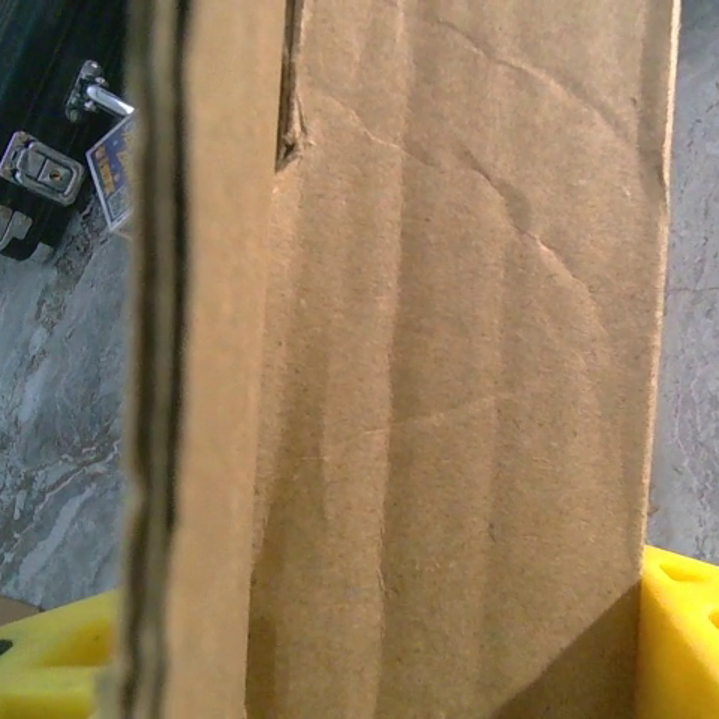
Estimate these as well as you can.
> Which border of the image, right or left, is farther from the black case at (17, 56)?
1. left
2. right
2
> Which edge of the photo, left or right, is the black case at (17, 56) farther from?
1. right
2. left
1
